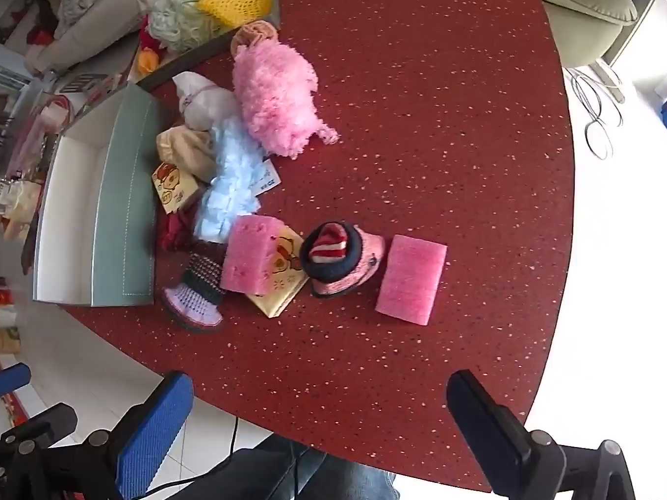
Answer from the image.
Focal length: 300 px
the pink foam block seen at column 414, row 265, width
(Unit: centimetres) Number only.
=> 4.6
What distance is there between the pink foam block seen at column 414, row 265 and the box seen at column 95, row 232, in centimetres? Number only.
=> 32.1
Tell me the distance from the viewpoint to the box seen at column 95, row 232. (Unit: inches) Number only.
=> 10.0
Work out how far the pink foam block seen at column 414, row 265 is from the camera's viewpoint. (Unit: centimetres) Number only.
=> 24.1
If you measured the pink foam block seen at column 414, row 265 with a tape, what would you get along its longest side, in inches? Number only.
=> 2.7
